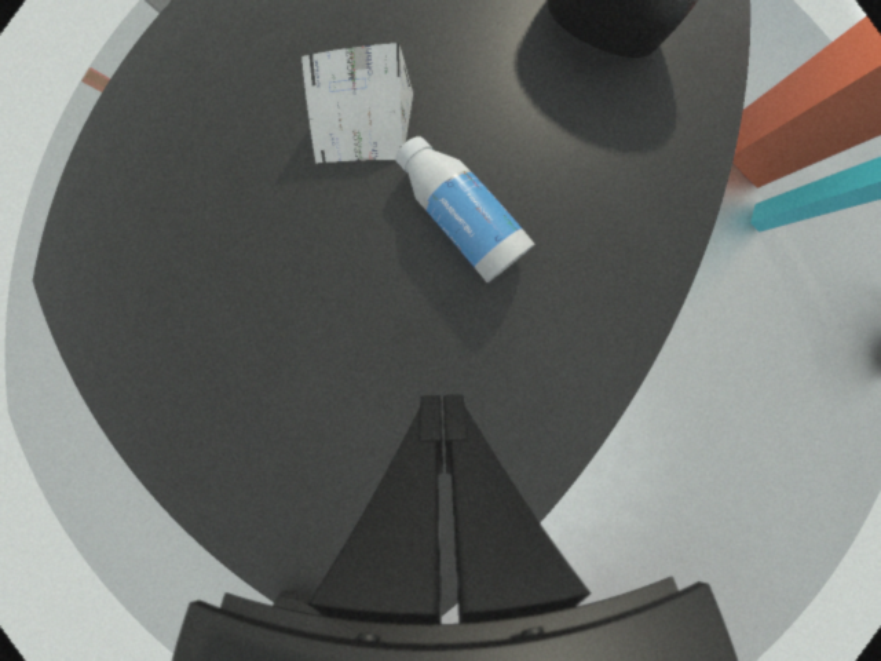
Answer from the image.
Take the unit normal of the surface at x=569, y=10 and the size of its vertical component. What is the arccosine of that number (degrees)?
84°
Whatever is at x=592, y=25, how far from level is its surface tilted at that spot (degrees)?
84°
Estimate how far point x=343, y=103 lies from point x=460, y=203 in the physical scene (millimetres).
150 millimetres
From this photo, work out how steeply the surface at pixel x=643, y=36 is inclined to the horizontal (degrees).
85°
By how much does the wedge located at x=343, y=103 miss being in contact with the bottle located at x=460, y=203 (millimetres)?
13 millimetres
